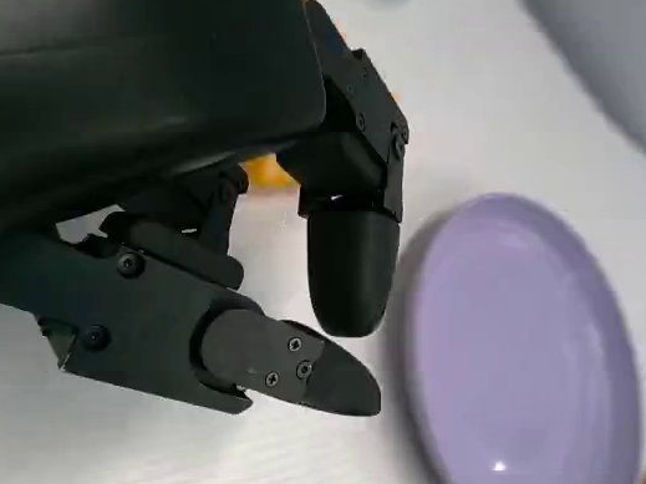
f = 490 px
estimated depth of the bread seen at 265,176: 21.7 cm
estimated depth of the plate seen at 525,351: 29.6 cm
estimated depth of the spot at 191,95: 6.8 cm
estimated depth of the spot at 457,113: 32.7 cm
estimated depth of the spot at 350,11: 29.7 cm
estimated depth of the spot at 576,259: 32.8 cm
